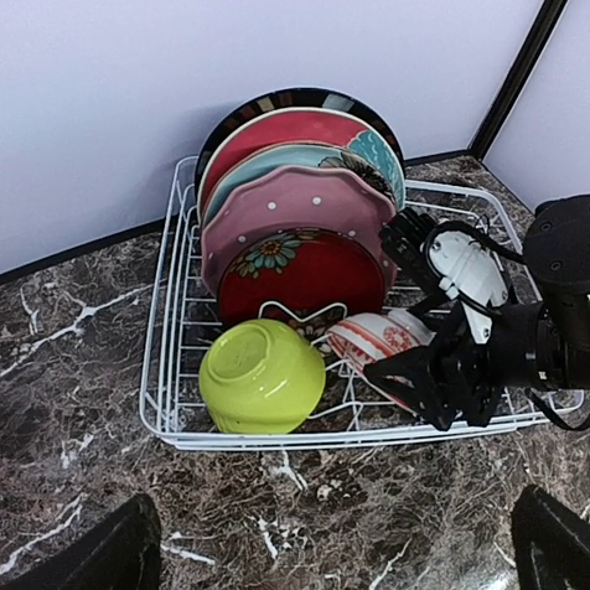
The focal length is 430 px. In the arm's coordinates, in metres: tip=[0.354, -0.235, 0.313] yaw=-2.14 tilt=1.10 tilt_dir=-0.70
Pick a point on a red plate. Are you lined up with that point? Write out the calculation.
Red plate: at (303, 274)
Spot straight below the gripper: (253, 561)
Offset right in the picture ≈ 0.021 m
Offset up in the picture ≈ 0.240 m
Picture right, in the arm's axes = (cos(yaw), sin(yaw)) = (cos(-2.14), sin(-2.14)) = (-0.539, -0.842)
Picture up, in the arm's axes = (-sin(yaw), cos(yaw)) = (0.842, -0.539)
Move = offset right · picture right + offset up · picture up = 0.021 · (-0.539, -0.842) + 0.240 · (0.842, -0.539) = (0.191, -0.147) m
Target = tip + move = (0.354, -0.235) + (0.191, -0.147) = (0.545, -0.382) m
Length of the move = √(0.191² + (-0.147)²) = 0.241 m
Lined up (within 0.02 m)? 0.241 ≥ 0.02, so no
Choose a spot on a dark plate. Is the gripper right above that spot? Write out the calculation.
Dark plate: at (303, 97)
Spot straight below the gripper: (253, 561)
Offset right in the picture ≈ -0.006 m (measured parallel to the ground, though from here the point appears right of the landing spot)
Offset up in the picture ≈ 0.352 m
Picture right, in the arm's axes = (cos(yaw), sin(yaw)) = (cos(-2.14), sin(-2.14)) = (-0.539, -0.842)
Picture up, in the arm's axes = (-sin(yaw), cos(yaw)) = (0.842, -0.539)
Move = offset right · picture right + offset up · picture up = -0.006 · (-0.539, -0.842) + 0.352 · (0.842, -0.539) = (0.300, -0.185) m
Target = tip + move = (0.354, -0.235) + (0.300, -0.185) = (0.654, -0.420) m
Length of the move = √(0.300² + (-0.185)²) = 0.352 m
Lined up (within 0.02 m)? 0.352 ≥ 0.02, so no
